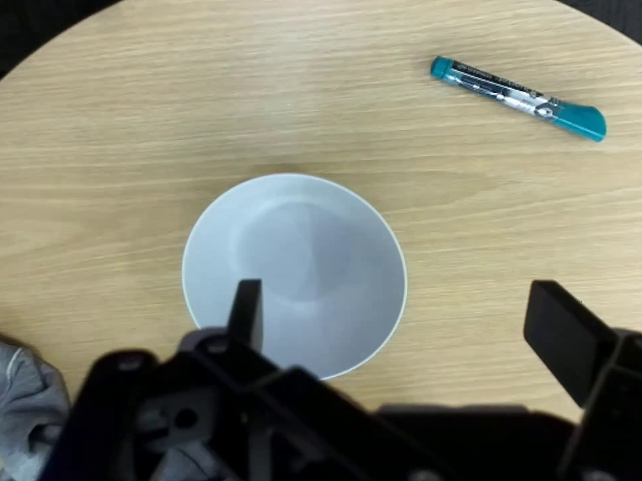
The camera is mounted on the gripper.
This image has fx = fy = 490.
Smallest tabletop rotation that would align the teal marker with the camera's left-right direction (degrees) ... 20°
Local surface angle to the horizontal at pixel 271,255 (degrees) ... 8°
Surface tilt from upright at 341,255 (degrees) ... 76°
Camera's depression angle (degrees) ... 71°
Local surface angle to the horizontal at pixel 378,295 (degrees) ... 68°
